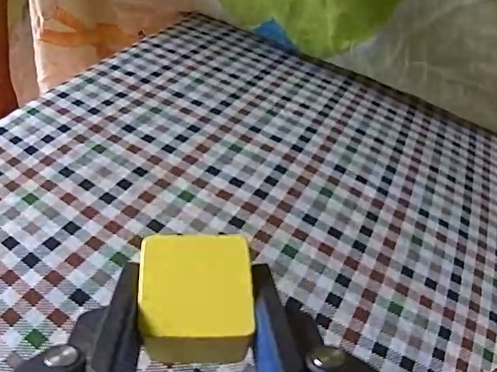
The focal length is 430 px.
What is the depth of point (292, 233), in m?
0.19
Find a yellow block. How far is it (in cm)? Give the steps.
Pixel: (193, 279)
Endpoints: (138, 299), (252, 299)
Apparent size = 252 - 138 = 114 px
Physical size ≈ 2.8 cm
Distance = focal length * physical size / apparent size = 430 * 2.8 / 114 = 10.6 cm
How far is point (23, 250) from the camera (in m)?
0.17
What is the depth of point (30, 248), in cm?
17.0
